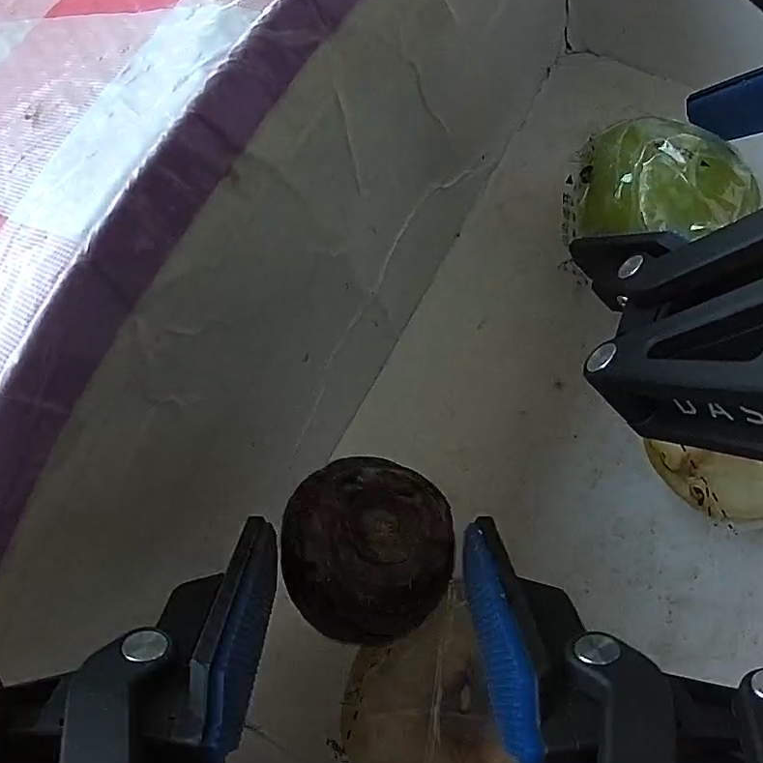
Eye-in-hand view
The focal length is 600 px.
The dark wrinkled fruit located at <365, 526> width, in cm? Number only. 3.3
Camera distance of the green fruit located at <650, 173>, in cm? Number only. 14.3
